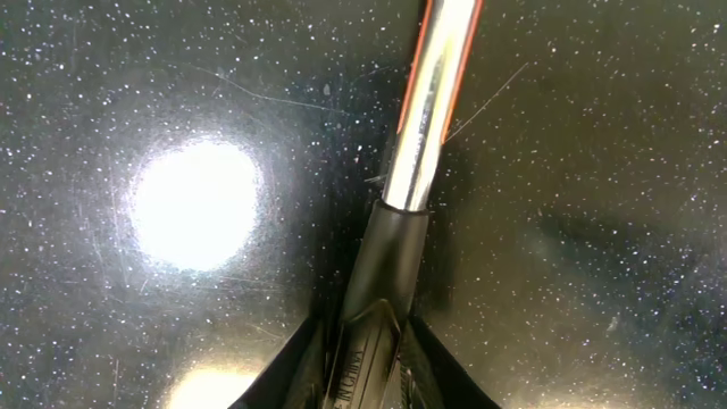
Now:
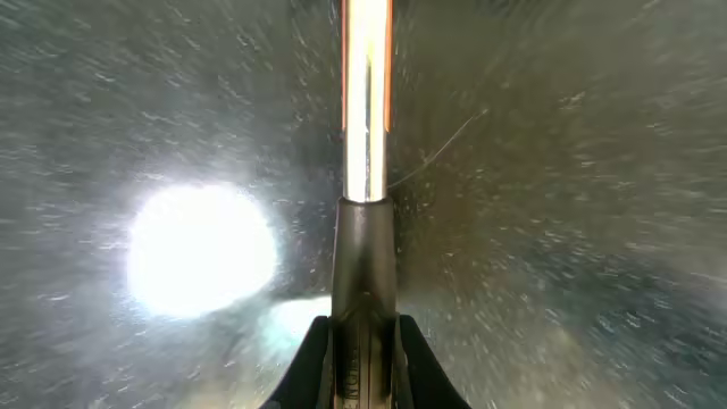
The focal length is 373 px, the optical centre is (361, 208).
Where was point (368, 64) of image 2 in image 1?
moved
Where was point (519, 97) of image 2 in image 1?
[615, 17]
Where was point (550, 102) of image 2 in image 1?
[670, 28]
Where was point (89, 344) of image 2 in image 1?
out of view
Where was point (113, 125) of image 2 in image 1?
out of view
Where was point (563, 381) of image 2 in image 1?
out of view
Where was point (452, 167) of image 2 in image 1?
[487, 141]
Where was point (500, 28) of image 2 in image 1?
out of view
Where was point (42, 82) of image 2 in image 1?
out of view
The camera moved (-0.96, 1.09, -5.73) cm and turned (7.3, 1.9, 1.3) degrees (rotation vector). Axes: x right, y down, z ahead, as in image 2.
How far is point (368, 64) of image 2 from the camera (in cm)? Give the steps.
In image 1: it moved, so can't triangulate
Estimated depth ≈ 8.5 cm
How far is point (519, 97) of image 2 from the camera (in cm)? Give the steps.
In image 1: (615, 17)
Lens distortion: small
Corrected for the turn = (615, 17) rotated by (-7.3, -1.9, -1.3) degrees = (581, 72)
Parallax in x = 581 - 519 = 62 px
Pixels from centre = 581 - 361 = 220 px
Depth = (focal length · move right - pixels from centre · move ahead) / parallax = (373 · (-0.96) - 220 · (-5.73)) / 62 = (-358.08 - (-1260.6)) / 62 = 902.52 / 62 = 14.6 cm
